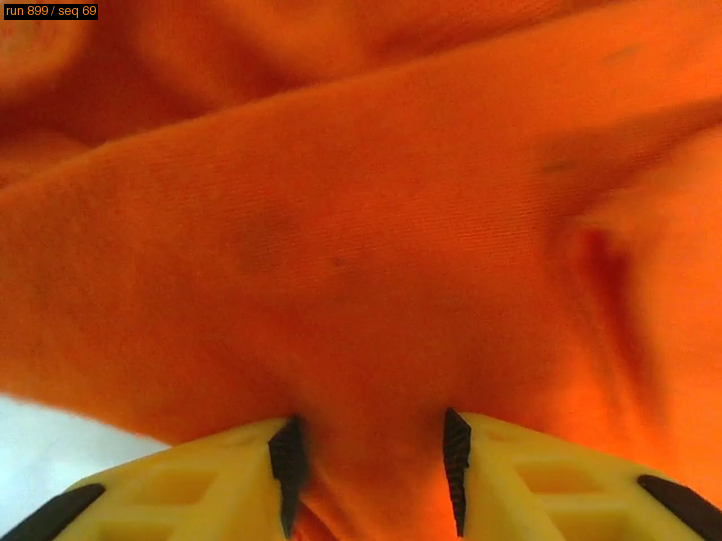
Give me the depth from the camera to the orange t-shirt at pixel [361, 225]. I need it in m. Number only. 0.081
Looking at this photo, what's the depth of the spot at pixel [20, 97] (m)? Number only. 0.077
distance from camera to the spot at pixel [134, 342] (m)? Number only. 0.081
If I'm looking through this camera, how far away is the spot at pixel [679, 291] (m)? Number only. 0.086
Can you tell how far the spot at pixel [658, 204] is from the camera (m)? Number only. 0.083
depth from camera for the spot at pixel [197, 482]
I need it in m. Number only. 0.068
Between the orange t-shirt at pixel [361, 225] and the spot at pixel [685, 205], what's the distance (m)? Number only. 0.062
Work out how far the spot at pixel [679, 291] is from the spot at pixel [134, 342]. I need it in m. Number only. 0.105
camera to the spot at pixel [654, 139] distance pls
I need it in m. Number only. 0.083
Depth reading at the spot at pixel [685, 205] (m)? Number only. 0.083
